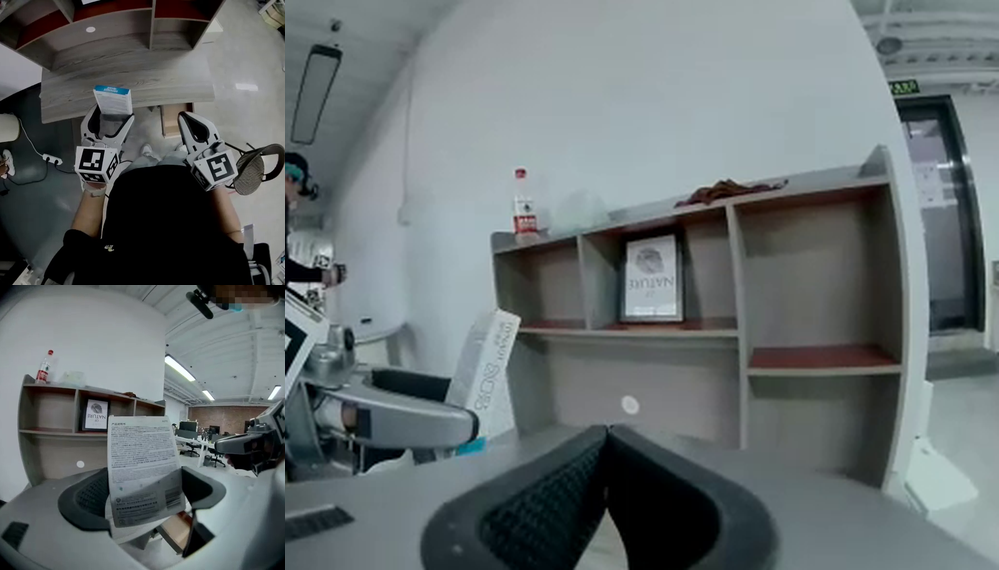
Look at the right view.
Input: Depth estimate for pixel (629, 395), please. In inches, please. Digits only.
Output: 29.2
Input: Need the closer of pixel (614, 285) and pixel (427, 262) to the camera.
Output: pixel (614, 285)
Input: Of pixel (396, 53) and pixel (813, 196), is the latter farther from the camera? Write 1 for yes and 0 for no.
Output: 0
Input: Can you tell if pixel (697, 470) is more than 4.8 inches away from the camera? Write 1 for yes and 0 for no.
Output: 0
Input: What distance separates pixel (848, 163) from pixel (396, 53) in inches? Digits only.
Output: 106.8
